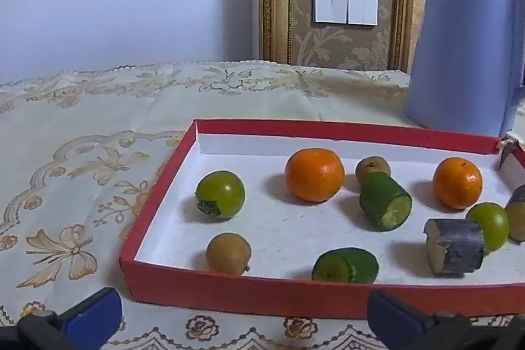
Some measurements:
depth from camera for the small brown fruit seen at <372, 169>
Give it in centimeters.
About 28.0 cm
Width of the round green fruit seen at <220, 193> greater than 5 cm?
No
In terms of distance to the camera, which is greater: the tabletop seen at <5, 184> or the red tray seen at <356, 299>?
The tabletop
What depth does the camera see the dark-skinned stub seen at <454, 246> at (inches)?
About 7.8 in
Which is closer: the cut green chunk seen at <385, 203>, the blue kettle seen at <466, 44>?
The cut green chunk
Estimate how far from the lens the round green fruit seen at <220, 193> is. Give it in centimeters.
About 25.3 cm
